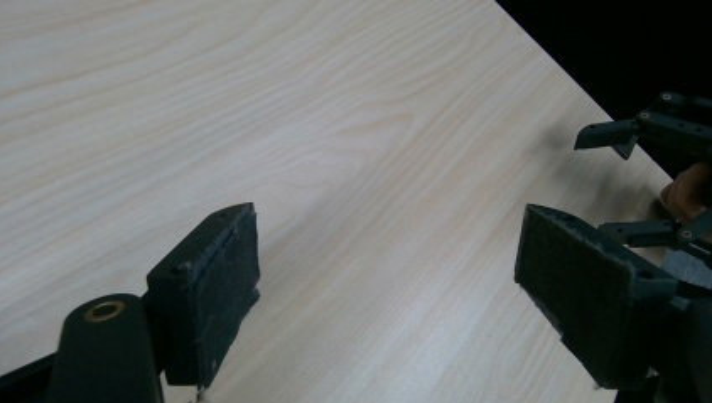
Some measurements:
Q1. In this image, which is closer: pixel x=554, y=309 or pixel x=334, y=270?
A1. pixel x=554, y=309

Q2. Estimate depth: pixel x=21, y=76. Use mm. A rough figure will do. Spell it out.
A2. one hundred ninety-two millimetres

Q3. How far away from the viewer does pixel x=370, y=102 sit? Use mm. A rough figure will do. Spell it out.
A3. two hundred seventy-three millimetres

Q4. Pick the nearer of pixel x=328, y=209 and pixel x=560, y=155.
A4. pixel x=328, y=209

Q5. Say the depth of pixel x=405, y=206. Use mm. A rough figure will do. Spell it out.
A5. two hundred forty-six millimetres

